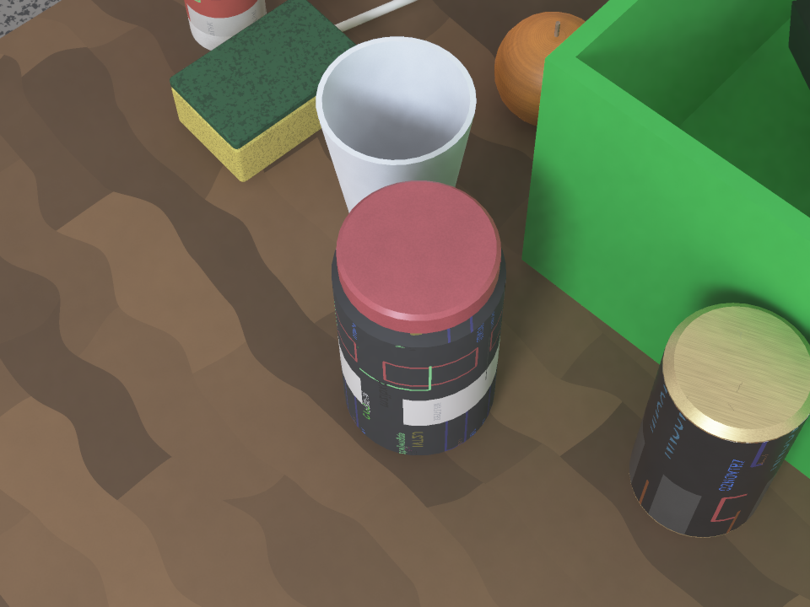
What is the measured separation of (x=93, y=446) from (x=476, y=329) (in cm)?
22.5

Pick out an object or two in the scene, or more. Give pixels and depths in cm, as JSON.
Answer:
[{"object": "sponge", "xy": [260, 87], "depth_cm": 78.1}, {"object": "jar", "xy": [418, 315], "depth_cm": 59.2}]

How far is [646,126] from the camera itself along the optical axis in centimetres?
60.3

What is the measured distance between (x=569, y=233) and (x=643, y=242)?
0.177ft

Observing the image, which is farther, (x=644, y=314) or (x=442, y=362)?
(x=644, y=314)

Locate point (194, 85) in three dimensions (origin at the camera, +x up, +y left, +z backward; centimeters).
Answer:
(12.0, 11.5, -78.2)

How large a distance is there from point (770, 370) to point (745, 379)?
12mm

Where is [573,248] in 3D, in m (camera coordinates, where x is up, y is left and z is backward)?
(0.028, -0.085, -0.720)

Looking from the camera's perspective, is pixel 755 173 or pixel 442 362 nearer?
pixel 442 362

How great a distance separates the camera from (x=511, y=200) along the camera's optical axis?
0.788 meters

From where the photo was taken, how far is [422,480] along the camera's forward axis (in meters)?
0.708

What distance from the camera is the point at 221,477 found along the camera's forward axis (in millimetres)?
710

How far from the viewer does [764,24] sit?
0.814 meters

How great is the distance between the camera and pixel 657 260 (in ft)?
2.195

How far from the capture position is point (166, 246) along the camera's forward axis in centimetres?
77.6

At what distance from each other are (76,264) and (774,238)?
0.377m

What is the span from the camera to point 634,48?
67.3 centimetres

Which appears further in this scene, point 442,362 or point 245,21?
point 245,21
